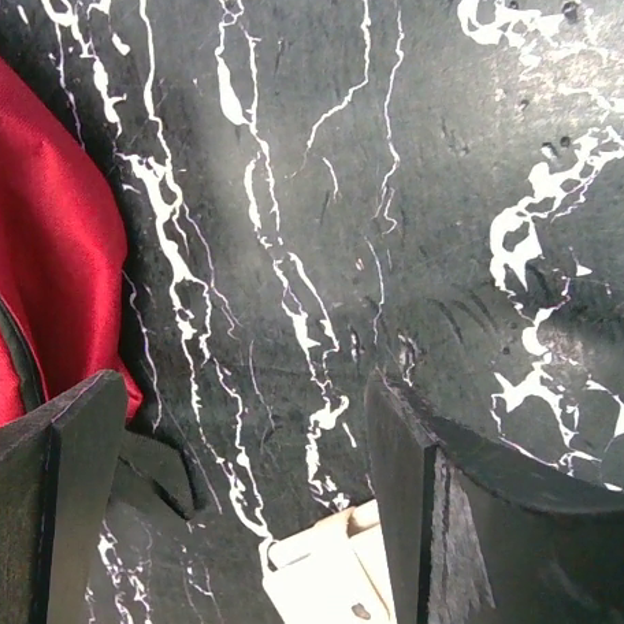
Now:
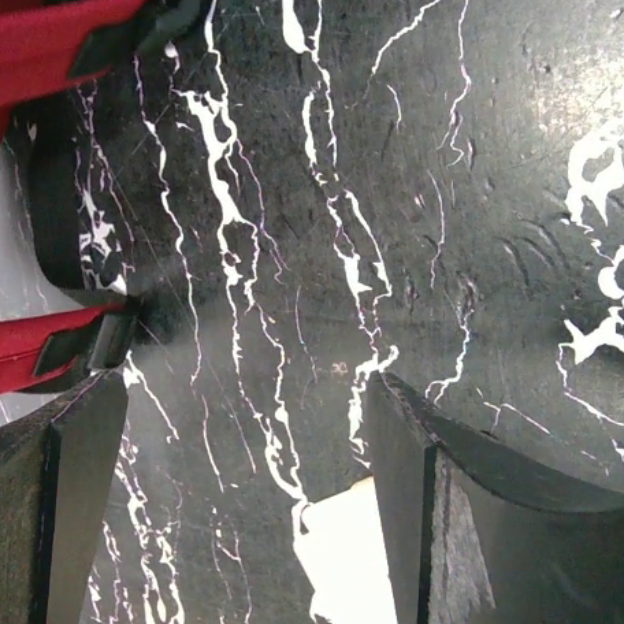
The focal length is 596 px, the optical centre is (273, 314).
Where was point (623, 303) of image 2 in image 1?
[544, 358]
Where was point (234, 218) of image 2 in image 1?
[185, 276]
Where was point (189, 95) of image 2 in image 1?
[133, 158]
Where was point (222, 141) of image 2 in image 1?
[168, 204]
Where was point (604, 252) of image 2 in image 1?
[525, 314]
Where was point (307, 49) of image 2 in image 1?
[245, 122]
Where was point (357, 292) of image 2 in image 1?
[307, 347]
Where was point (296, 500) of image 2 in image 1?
[262, 538]
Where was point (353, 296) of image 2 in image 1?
[303, 350]
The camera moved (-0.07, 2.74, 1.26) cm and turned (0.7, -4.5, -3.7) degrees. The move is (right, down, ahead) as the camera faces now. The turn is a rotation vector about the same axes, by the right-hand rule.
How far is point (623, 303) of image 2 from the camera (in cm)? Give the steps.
Match in image 1: (544, 358)
Lens distortion: small
Without the rotation = (544, 358) rotated by (-0.7, 4.5, 3.7) degrees = (599, 387)
Parallax in y = 387 - 303 = 84 px
Pixels from centre = 387 - 314 = 73 px
Depth = (focal length * move down - pixels from centre * move ahead) / parallax = (596 * 2.74 - 73 * 1.26) / 84 = (1633.04 - 91.98) / 84 = 1541.06 / 84 = 18.3 cm
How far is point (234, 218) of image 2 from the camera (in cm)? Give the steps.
Match in image 1: (185, 276)
Lens distortion: small
Without the rotation = (185, 276) rotated by (-0.7, 4.5, 3.7) degrees = (235, 280)
Parallax in y = 280 - 218 = 62 px
Pixels from centre = 280 - 314 = -34 px
Depth = (focal length * move down - pixels from centre * move ahead) / parallax = (596 * 2.74 - (-34) * 1.26) / 62 = (1633.04 - (-42.84)) / 62 = 1675.88 / 62 = 27.0 cm
